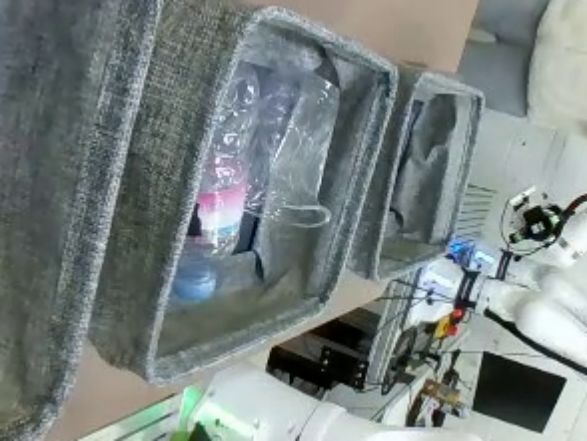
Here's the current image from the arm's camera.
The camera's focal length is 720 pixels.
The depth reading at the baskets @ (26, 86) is thirty-one centimetres.
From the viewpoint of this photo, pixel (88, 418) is forty-eight centimetres away.
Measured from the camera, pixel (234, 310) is fifty-six centimetres away.
